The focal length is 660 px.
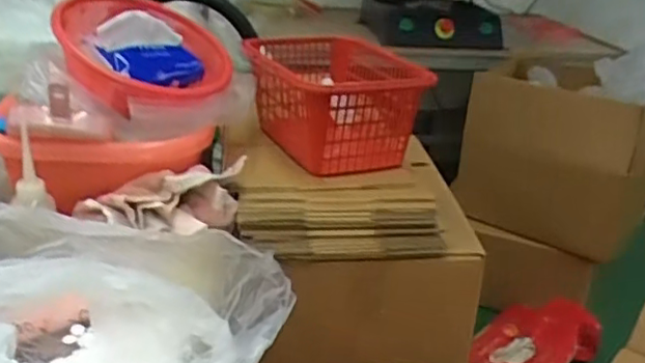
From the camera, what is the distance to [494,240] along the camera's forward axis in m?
1.685

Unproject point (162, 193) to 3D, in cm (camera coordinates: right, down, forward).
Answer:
(-18.9, 1.4, 78.1)

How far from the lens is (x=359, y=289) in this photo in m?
0.844

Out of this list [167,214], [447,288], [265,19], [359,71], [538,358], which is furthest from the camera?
[265,19]

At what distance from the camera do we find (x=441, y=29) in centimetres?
167.1

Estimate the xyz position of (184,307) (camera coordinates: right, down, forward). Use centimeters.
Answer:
(-11.7, 10.7, 56.2)

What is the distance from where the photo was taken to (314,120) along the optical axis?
83.6cm

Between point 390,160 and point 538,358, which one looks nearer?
point 390,160

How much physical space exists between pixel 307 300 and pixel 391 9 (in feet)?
3.148

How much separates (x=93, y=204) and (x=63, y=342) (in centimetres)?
18.2

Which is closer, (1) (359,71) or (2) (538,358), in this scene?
(1) (359,71)

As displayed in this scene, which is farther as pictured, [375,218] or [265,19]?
[265,19]

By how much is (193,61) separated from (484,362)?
1062 mm

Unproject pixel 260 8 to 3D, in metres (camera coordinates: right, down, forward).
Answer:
(-0.199, -0.556, 2.135)

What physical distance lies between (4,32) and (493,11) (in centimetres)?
117.9

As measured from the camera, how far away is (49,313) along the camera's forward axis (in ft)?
2.134

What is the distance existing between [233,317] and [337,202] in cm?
26.7

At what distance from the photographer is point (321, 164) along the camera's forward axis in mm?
883

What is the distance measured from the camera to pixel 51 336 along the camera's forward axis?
637 millimetres

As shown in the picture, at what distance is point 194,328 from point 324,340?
338 mm

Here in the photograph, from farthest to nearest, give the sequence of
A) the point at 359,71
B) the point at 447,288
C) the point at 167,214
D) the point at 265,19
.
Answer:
the point at 265,19, the point at 359,71, the point at 447,288, the point at 167,214

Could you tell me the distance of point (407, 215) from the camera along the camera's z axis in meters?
0.816

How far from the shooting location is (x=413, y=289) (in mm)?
852
